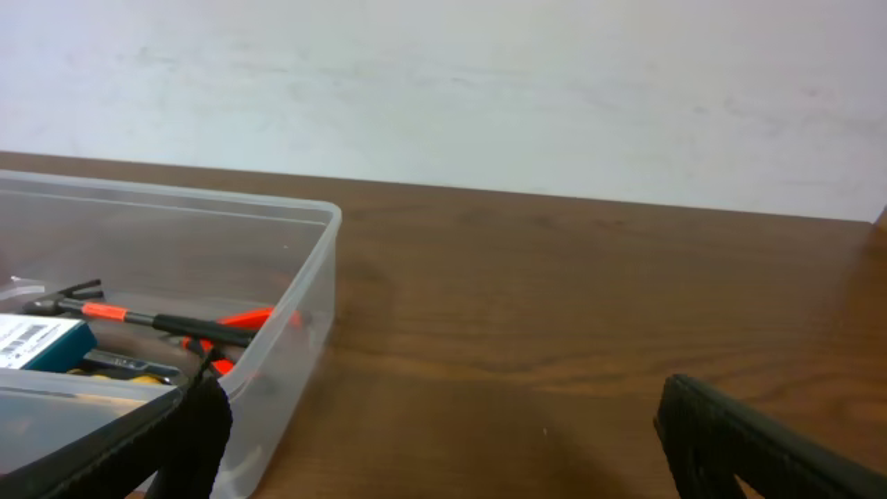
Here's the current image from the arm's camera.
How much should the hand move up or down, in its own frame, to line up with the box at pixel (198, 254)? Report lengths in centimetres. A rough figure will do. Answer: Down: 8 centimeters
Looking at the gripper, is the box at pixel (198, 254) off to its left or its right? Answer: Left
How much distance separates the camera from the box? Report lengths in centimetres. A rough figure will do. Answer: ~36 centimeters
